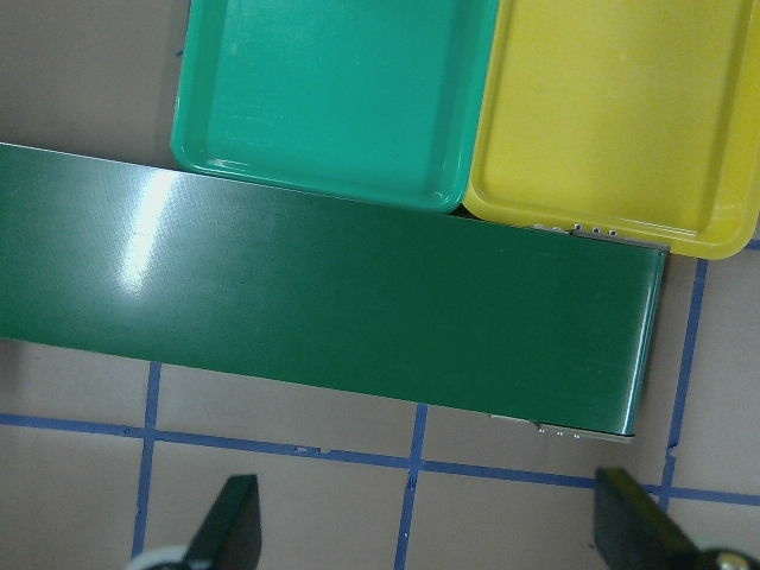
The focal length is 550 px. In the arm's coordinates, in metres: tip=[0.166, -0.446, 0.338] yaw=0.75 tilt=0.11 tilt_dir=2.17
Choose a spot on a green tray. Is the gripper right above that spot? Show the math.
Green tray: at (339, 97)
Spot straight below the gripper: (393, 358)
Error right in the picture ≈ -0.042 m
Error up in the picture ≈ 0.222 m
Picture right, in the arm's axes = (cos(yaw), sin(yaw)) = (cos(0.75), sin(0.75)) = (0.732, 0.682)
Picture up, in the arm's axes = (-sin(yaw), cos(yaw)) = (-0.682, 0.732)
Move = error right × picture right + error up × picture up = -0.042 × (0.732, 0.682) + 0.222 × (-0.682, 0.732) = (-0.182, 0.134) m
Goal = tip + move = (0.166, -0.446) + (-0.182, 0.134) = (-0.016, -0.312) m
Distance to move = √((-0.182)² + 0.134²) = 0.226 m
Lined up (within 0.02 m)? 0.226 ≥ 0.02, so no
